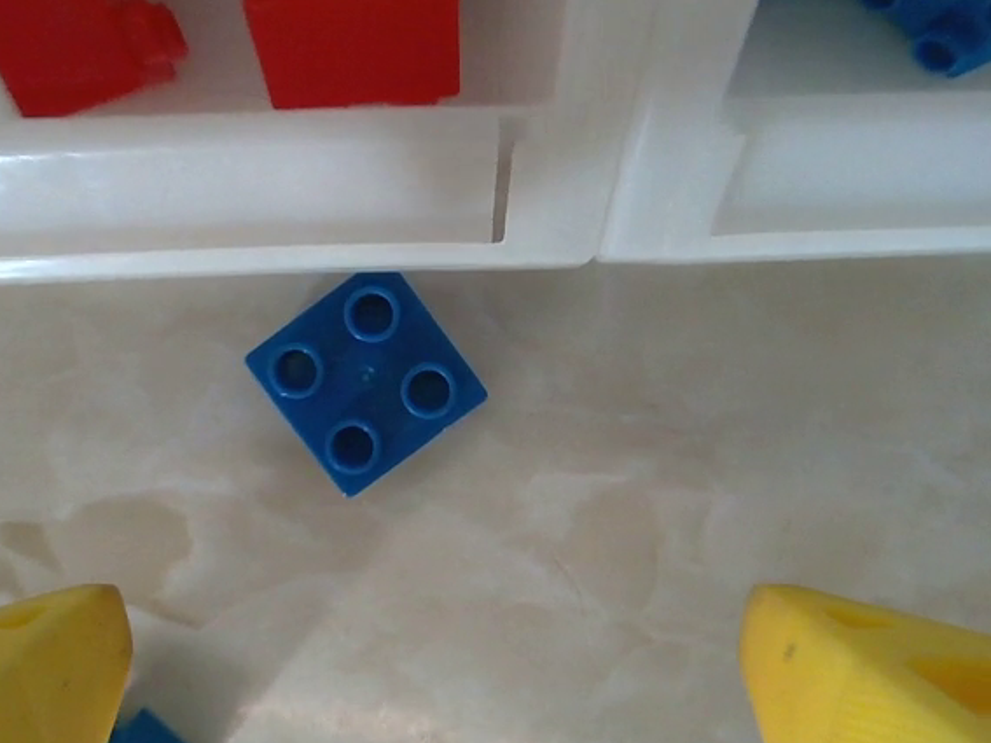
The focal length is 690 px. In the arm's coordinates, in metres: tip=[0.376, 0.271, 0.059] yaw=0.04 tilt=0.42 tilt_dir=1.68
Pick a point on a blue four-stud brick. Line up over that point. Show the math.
Blue four-stud brick: pixel (366, 381)
Where the gripper would land: (441, 524)
Gap right in the picture ≈ -0.013 m
Gap up in the picture ≈ 0.031 m
Picture right, in the arm's axes = (cos(yaw), sin(yaw)) = (cos(0.04), sin(0.04)) = (0.999, 0.040)
Picture up, in the arm's axes = (-sin(yaw), cos(yaw)) = (-0.040, 0.999)
Move = gap right × picture right + gap up × picture up = -0.013 × (0.999, 0.040) + 0.031 × (-0.040, 0.999) = (-0.014, 0.030) m
New position = tip + move = (0.376, 0.271) + (-0.014, 0.030) = (0.362, 0.301) m
Distance to move = √((-0.014)² + 0.030²) = 0.033 m
Lined up already (within 0.02 m)? 0.033 ≥ 0.02, so no
